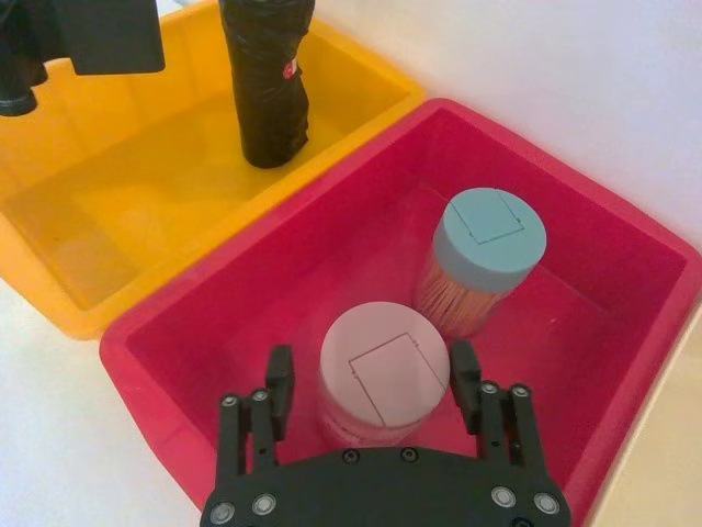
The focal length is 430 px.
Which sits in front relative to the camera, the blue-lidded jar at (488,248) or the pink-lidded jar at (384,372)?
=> The pink-lidded jar.
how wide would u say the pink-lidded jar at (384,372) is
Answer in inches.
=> Approximately 2.0 inches.
